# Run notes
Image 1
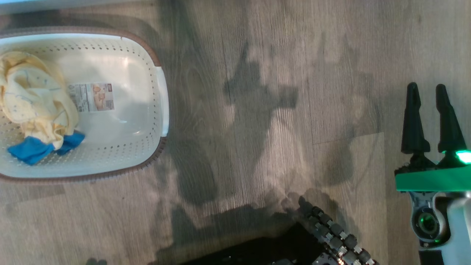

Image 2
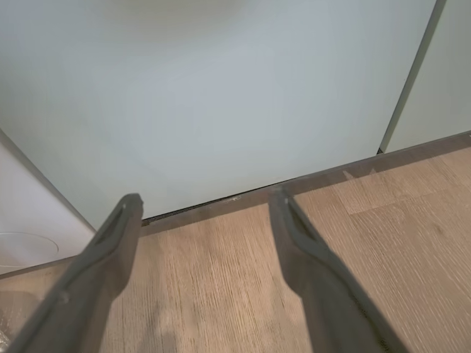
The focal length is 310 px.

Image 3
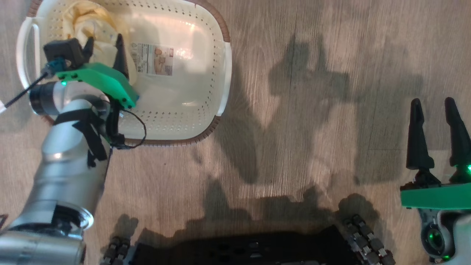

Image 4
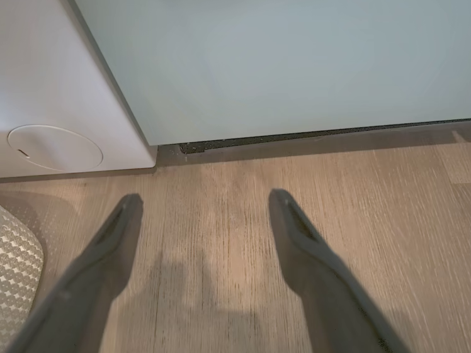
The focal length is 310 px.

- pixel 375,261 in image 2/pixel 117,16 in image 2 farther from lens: Pixel 375,261 in image 2
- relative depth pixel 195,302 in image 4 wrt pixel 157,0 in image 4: 6 inches
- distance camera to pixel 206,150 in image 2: 14 inches
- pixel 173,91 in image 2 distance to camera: 11 inches
